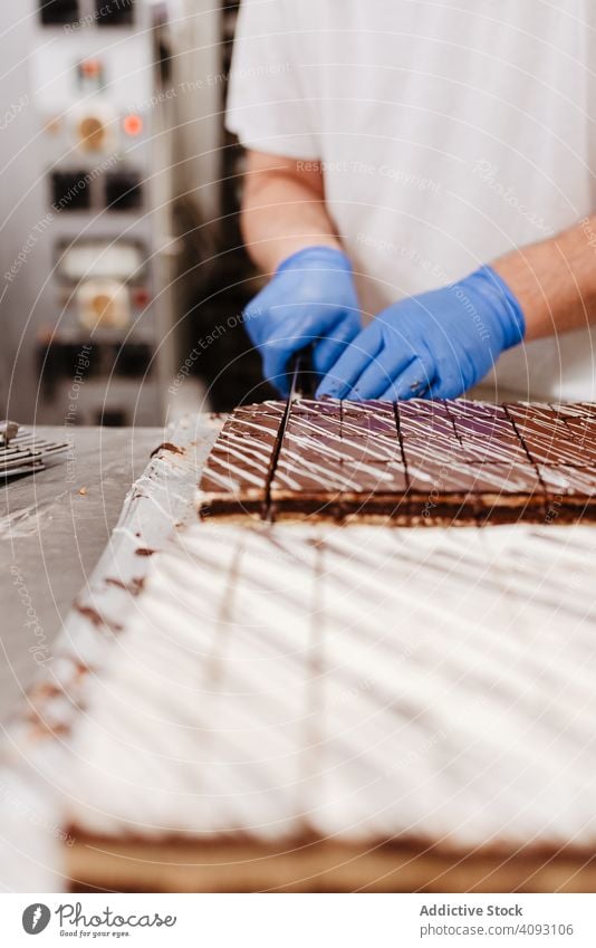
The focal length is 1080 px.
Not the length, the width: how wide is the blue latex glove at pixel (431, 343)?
0.093 m.
